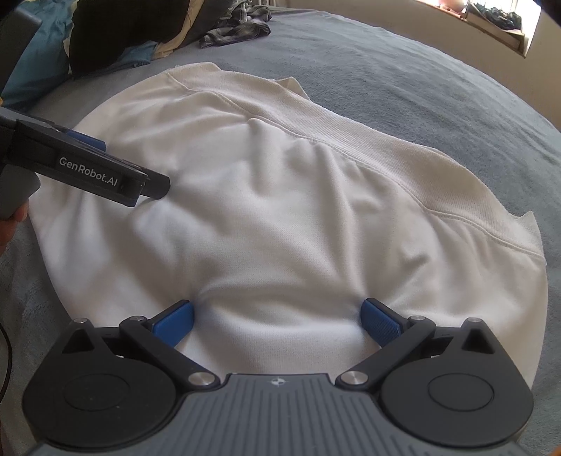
Q1. Along the viewing direction, how far away is the surface at (168, 171), in cm?
A1. Estimated at 18.0 cm.

Q2. Can you tell me whether the surface at (297, 316) or the surface at (296, 212) is closer to the camera?
A2. Should be the surface at (297, 316).

Q3. Compute the norm of the vector from the surface at (141, 297) to the surface at (229, 164). Report lengths in cm.
A3. approx 11.1 cm

Q4. How far does the surface at (141, 297) lie from the point of view of this shot, in cm?
A4. It's about 13.5 cm away.

Q5. Which one is less deep in the scene, the surface at (308, 95) or the surface at (229, 164)?
A5. The surface at (229, 164) is nearer.

Q6. distance camera the surface at (83, 242)
Report lengths in cm.
A6. About 15.3 cm.

